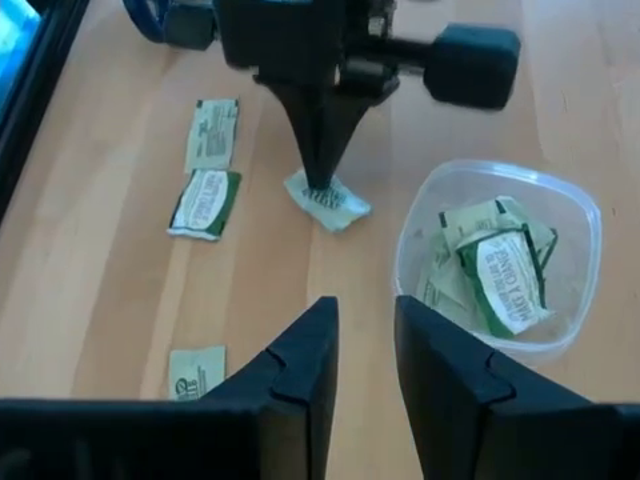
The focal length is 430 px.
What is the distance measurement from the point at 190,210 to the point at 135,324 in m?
0.082

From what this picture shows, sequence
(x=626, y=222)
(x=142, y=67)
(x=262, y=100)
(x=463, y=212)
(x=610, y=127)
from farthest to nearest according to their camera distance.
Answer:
(x=142, y=67) > (x=262, y=100) > (x=610, y=127) > (x=626, y=222) > (x=463, y=212)

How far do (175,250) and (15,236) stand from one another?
0.134 metres

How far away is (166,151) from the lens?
32.2cm

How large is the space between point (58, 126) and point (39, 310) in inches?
6.28

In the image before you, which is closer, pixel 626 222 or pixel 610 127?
pixel 626 222

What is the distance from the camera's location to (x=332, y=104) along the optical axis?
228 mm

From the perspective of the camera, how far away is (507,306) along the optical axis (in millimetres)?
192

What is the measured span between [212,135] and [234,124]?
0.057ft

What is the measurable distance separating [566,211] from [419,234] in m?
0.068

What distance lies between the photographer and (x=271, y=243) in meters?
0.274

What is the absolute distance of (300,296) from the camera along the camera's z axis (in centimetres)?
25.6

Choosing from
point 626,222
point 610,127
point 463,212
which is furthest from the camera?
point 610,127

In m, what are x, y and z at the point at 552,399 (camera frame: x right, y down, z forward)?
(0.032, 0.022, 0.058)

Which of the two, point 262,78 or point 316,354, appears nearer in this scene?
point 316,354

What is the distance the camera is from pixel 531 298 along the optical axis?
19.5 centimetres

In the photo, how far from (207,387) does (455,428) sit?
0.659ft

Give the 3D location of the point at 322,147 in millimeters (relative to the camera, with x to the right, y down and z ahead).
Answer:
(1, -54, 252)

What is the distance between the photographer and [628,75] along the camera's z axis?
0.272 metres

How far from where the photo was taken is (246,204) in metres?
0.289

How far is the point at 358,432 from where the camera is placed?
0.219m

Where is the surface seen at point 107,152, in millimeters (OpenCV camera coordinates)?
(-164, -67, 334)

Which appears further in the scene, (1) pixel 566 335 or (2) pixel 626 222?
(2) pixel 626 222
